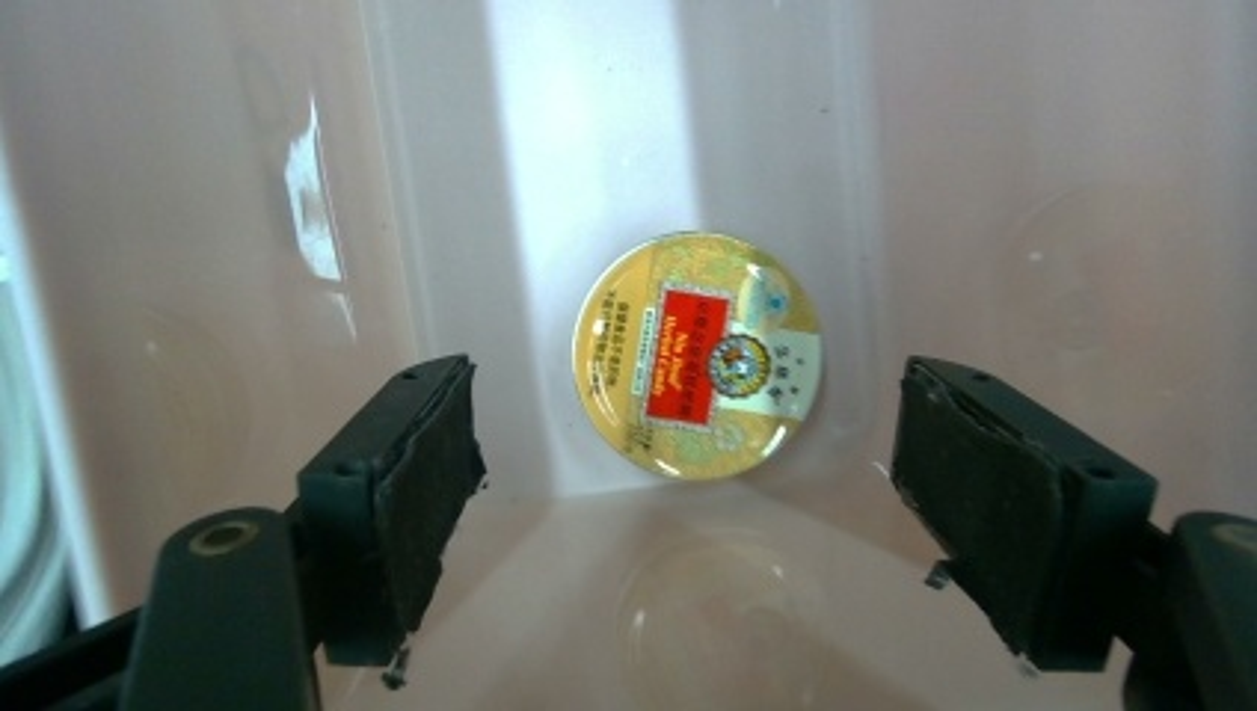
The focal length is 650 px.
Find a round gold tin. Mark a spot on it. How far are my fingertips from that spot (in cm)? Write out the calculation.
Where the fingertips would meet: at (678, 392), depth ≈ 11.2 cm
Round gold tin: at (698, 356), depth ≈ 17.8 cm
Ahead = object depth − fingertip depth = 17.8 − 11.2 = 6.6 cm
Right of the fingertips ≈ 1.1 cm
Down from the fingertips ≈ -0.6 cm
Distance = √(ahead² + right² + down²) = √(6.6² + 1.1² + (-0.6)²) = 6.7 cm
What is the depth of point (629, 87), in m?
0.19
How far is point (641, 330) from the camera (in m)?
0.18
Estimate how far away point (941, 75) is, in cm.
19.4
